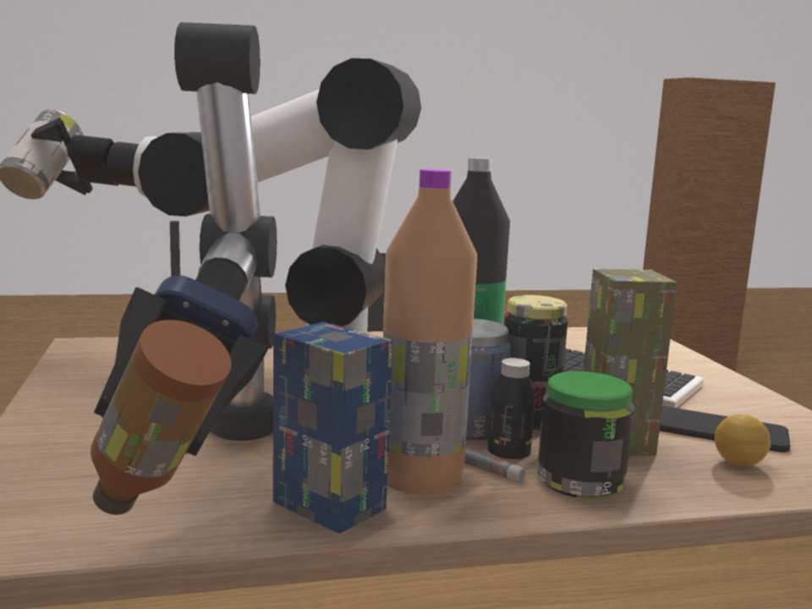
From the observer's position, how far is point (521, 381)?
2.839 feet

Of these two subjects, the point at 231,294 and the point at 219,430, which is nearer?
the point at 231,294

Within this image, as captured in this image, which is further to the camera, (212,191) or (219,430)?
(219,430)

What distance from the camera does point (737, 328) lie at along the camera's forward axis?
393.3 centimetres

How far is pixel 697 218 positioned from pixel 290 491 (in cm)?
339.2

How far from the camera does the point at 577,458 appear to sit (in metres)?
0.778

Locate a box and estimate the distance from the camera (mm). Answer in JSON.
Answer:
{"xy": [331, 424], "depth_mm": 690}

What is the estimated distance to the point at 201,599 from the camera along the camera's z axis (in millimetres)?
1975

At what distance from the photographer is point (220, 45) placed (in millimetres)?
699

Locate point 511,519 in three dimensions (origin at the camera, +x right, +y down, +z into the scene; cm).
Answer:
(9.7, 19.9, 74.4)

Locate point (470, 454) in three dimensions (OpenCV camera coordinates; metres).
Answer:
(0.069, 0.159, 0.851)

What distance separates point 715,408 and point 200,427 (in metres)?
0.750

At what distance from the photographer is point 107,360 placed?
1.156m

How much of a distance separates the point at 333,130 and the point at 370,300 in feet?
0.729

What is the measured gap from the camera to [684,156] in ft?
11.996

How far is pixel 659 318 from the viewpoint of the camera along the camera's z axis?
34.03 inches

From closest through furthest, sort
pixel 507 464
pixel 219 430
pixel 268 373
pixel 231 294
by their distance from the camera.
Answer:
pixel 231 294 → pixel 507 464 → pixel 219 430 → pixel 268 373

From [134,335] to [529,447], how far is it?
0.466 m
